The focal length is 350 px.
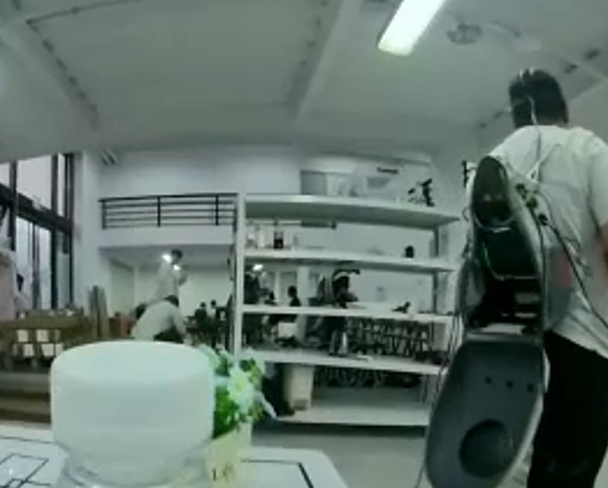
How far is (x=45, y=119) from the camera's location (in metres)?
2.873

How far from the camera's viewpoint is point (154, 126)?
10.621 ft

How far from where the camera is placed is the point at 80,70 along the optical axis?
2415mm

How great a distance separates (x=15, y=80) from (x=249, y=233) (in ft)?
7.409

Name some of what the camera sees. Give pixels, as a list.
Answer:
- bottle [135, 419]
- backpack [509, 256]

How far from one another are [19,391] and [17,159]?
8.101 ft

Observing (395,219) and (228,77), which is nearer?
(228,77)

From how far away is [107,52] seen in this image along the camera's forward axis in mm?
2332

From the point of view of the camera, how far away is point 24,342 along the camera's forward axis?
2874 millimetres

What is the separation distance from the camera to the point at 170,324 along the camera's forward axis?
10.924 feet

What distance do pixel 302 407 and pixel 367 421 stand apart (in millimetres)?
532

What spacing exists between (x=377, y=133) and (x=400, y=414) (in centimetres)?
253.7

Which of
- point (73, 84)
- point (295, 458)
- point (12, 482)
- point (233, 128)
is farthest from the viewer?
point (233, 128)

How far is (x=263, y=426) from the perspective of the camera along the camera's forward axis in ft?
9.059

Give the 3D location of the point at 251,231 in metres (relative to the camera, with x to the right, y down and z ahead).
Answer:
(-0.390, -0.104, 2.814)

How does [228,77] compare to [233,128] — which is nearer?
[228,77]

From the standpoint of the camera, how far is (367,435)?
2.818 meters

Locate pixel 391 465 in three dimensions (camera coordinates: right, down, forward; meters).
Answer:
(0.712, 1.424, 2.247)
